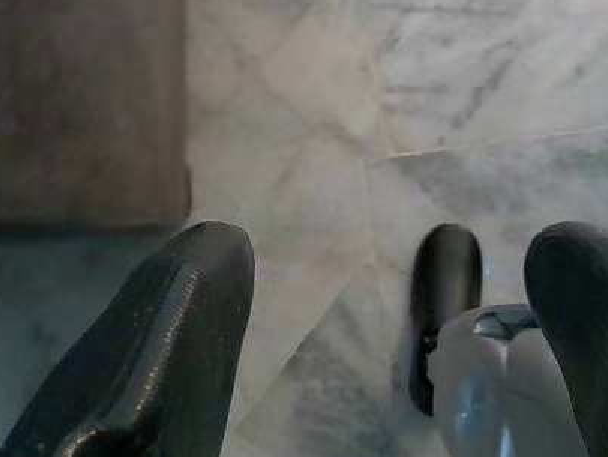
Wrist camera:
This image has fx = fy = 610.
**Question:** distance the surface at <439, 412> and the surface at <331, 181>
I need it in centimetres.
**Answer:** roughly 31.8 centimetres

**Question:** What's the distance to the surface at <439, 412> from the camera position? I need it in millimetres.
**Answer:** roughly 393 millimetres

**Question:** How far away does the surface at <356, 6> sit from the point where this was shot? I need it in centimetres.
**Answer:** roughly 65.2 centimetres

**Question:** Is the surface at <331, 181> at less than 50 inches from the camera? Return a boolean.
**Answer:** true

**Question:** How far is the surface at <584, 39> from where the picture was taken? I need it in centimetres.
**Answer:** roughly 61.7 centimetres

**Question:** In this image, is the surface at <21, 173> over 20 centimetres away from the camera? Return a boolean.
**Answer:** true

